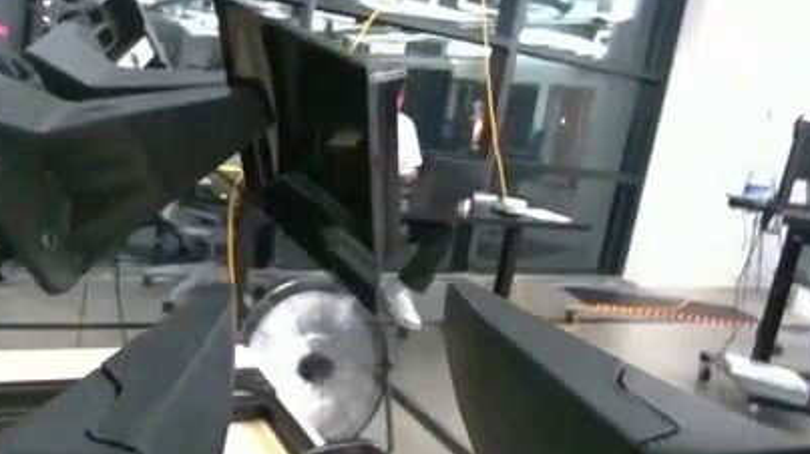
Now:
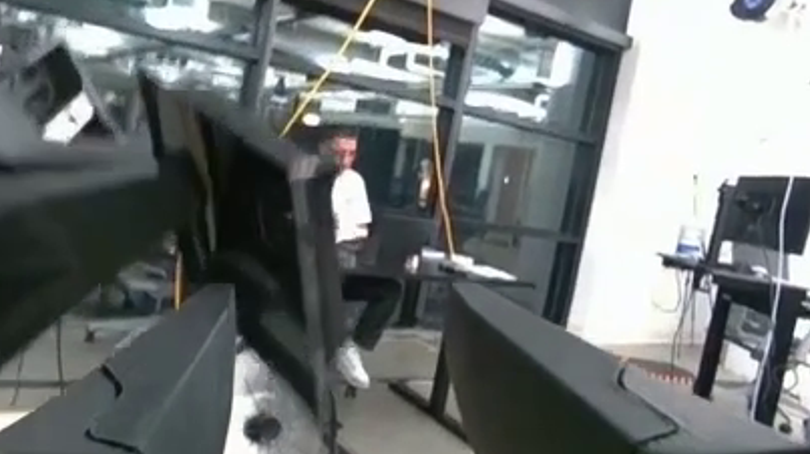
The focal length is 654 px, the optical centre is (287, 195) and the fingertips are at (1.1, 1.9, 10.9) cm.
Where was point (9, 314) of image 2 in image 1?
[89, 226]
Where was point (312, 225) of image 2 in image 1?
[381, 145]
